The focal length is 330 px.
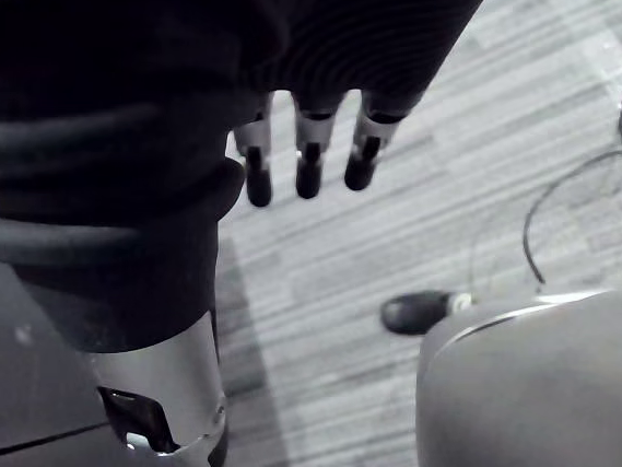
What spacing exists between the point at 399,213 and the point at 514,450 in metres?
0.499

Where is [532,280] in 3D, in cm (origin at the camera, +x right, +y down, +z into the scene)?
(32.8, 6.9, 48.2)

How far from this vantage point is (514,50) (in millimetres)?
579

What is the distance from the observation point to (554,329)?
4.70 inches

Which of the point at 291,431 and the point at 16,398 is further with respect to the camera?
the point at 291,431

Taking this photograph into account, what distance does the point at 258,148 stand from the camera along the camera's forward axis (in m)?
0.139

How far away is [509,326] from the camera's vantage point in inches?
5.20

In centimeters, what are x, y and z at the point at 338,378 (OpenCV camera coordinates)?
(4.5, 23.9, 53.0)

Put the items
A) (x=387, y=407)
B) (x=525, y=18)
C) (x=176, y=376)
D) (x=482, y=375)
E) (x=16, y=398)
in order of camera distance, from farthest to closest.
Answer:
(x=525, y=18)
(x=387, y=407)
(x=16, y=398)
(x=482, y=375)
(x=176, y=376)

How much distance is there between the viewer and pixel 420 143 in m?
0.592

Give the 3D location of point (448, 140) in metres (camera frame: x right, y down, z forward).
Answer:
(0.237, -0.160, 0.576)

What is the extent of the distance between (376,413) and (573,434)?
1.557ft

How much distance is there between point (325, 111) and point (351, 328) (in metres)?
0.489

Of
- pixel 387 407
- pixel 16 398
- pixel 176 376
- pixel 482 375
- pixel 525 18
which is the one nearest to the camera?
pixel 176 376

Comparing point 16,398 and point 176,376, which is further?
point 16,398

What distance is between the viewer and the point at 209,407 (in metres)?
0.086

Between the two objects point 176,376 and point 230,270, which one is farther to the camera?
point 230,270

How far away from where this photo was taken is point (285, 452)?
1.728 ft

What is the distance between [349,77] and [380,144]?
65 millimetres

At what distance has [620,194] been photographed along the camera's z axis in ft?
1.563

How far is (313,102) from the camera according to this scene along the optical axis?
90 millimetres

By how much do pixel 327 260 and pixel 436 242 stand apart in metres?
0.187

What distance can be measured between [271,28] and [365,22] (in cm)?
2.3
